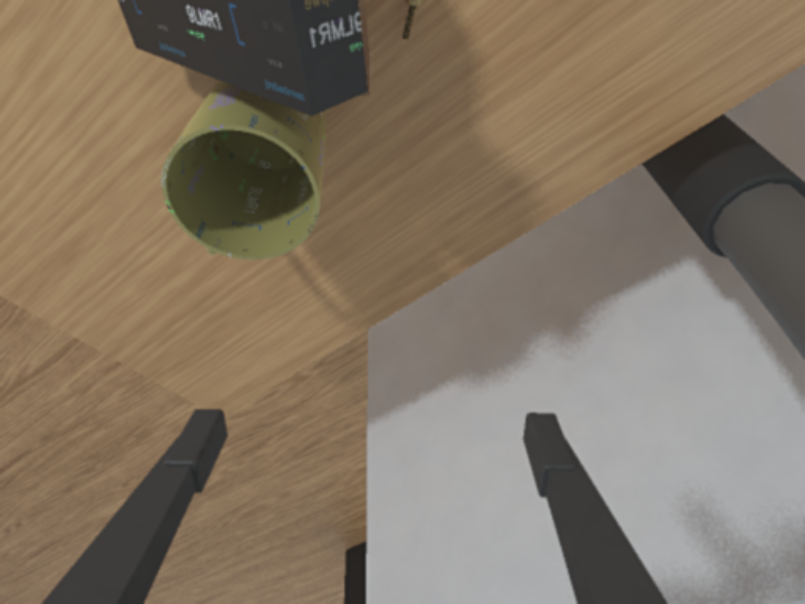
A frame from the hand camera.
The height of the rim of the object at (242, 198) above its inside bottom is 5 inches.
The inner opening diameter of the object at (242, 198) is 4 inches.
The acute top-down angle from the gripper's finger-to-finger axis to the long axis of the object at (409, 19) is 77°.
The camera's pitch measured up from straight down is 42°.
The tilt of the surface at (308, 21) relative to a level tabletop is 43°.
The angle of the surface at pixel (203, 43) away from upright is 43°.
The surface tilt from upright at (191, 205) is 1°.
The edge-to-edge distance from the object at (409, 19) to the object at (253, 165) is 3 inches.
